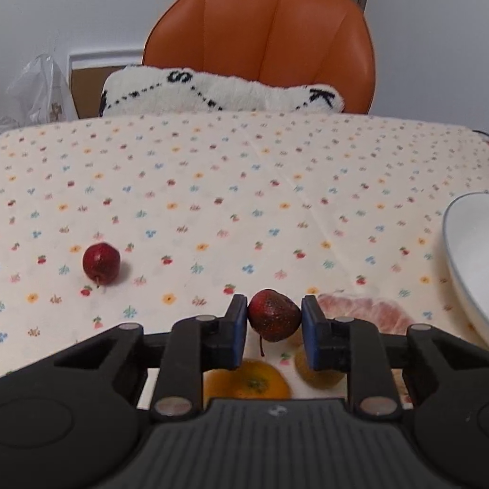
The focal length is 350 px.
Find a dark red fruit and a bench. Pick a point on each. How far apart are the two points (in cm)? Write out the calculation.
Dark red fruit: pixel (273, 314), depth ~ 14.2 cm
Bench: pixel (232, 169), depth ~ 31.2 cm
Offset in the image plane ~ 9.3 cm
Depth offset = 31.2 - 14.2 = 17.0 cm
Total distance = sqrt(offset in the image plane**2 + depth offset**2) = sqrt(9.3**2 + 17.0**2) = 19.4 cm
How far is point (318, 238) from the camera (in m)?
0.260
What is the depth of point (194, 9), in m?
0.628
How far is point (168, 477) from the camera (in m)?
0.040
